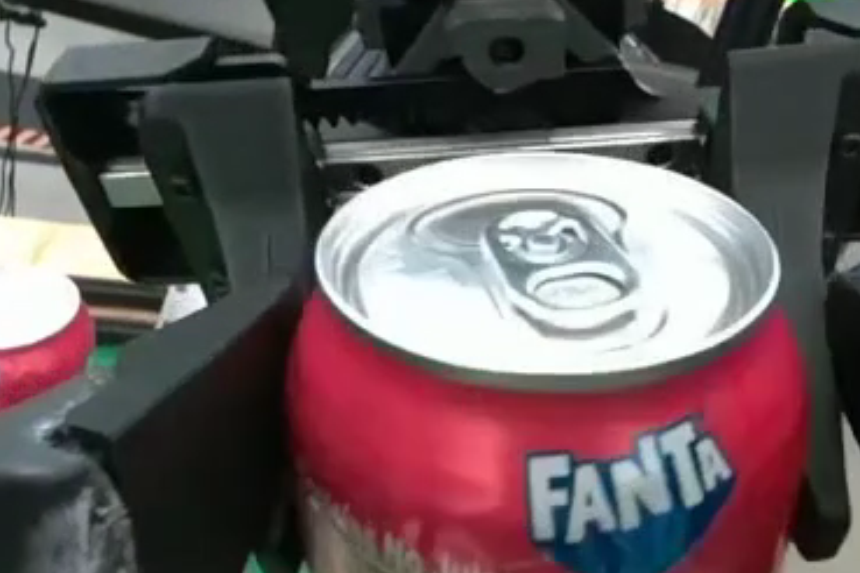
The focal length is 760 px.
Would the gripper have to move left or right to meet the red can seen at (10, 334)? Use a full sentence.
To grasp the red can seen at (10, 334), the jaws have to slide left.

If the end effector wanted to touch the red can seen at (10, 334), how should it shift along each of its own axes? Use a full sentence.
The fingertips will meet the red can seen at (10, 334) after a gripper-frame move of 0.206 m to the left, 0.106 m down and 0.171 m forward.

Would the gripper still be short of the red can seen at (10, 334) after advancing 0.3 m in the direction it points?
no

